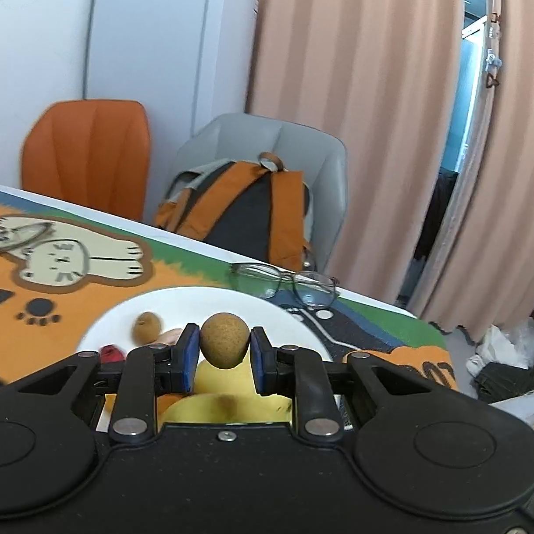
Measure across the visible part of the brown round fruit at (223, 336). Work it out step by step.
Actual size ≈ 2.6 cm
Endpoints: (218, 368), (228, 313)
Apparent size = √((228 − 218)² + (368 − 313)²) = 56 px
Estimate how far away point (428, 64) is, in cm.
97.5
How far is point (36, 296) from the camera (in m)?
0.317
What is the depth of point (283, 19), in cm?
111.1
